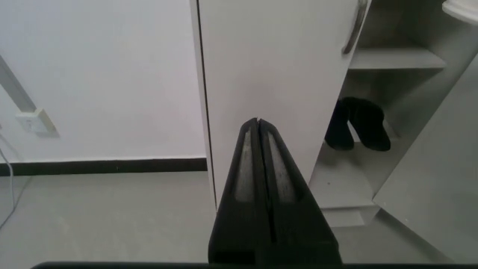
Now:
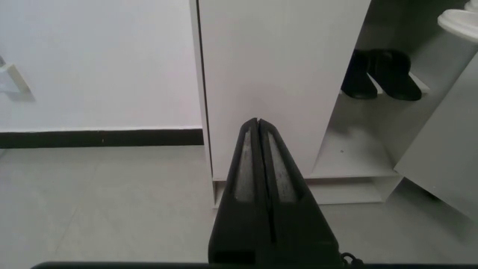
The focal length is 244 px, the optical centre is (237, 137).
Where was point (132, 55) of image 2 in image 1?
[146, 101]
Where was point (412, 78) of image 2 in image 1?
[385, 127]
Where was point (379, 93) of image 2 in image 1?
[356, 141]
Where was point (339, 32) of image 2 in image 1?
[318, 112]
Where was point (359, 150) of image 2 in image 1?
[343, 182]
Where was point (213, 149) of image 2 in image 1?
[217, 191]
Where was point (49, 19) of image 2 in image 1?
[76, 75]
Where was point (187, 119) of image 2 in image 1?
[192, 150]
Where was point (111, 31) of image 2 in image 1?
[128, 83]
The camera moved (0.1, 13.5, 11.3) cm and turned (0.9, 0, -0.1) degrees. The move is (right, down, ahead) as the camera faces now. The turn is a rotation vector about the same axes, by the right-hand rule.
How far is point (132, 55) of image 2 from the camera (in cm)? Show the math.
Match in image 1: (146, 101)
Lens distortion: small
Corrected for the turn = (146, 101) rotated by (-0.9, 0, 0.1) degrees = (146, 105)
Disparity in y = 105 - 55 = 50 px
Pixels from centre = 105 - 137 = -32 px
Depth = (focal length · move down - pixels from centre · move ahead) / disparity = (244 · 13.5 - (-32) · 11.3) / 50 = (3294 - (-361.6)) / 50 = 3655.6 / 50 = 73.1 cm
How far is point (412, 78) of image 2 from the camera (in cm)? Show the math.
Match in image 1: (385, 127)
Lens distortion: small
Corrected for the turn = (385, 127) rotated by (-0.9, 0, 0.1) degrees = (385, 131)
Disparity in y = 131 - 78 = 53 px
Pixels from centre = 131 - 137 = -6 px
Depth = (focal length · move down - pixels from centre · move ahead) / disparity = (244 · 13.5 - (-6) · 11.3) / 53 = (3294 - (-67.8)) / 53 = 3361.8 / 53 = 63.4 cm
